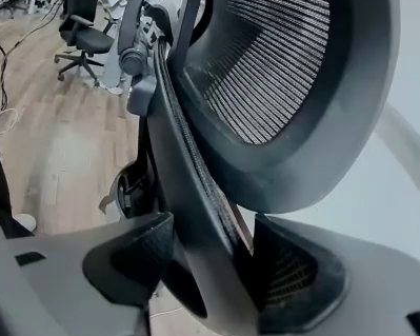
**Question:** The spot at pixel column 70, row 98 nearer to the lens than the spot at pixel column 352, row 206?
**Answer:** no

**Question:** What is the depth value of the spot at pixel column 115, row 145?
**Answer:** Roughly 1.172 m from the viewpoint.

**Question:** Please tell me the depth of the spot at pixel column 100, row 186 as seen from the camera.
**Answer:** The depth is 0.950 m.

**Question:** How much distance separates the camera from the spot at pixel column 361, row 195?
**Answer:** It's about 0.798 m away.

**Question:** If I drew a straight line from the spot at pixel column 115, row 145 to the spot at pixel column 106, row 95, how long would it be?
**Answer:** Close to 0.661 m.

